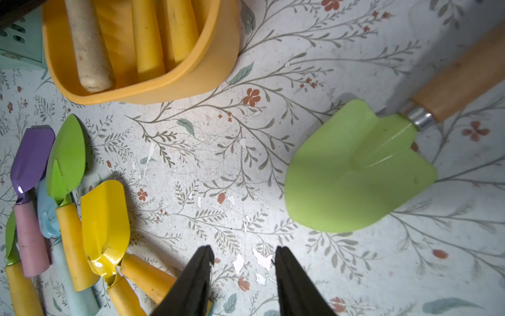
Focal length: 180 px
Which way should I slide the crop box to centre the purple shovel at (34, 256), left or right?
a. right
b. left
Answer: b. left
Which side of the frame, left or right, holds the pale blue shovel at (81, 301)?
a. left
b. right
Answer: a. left
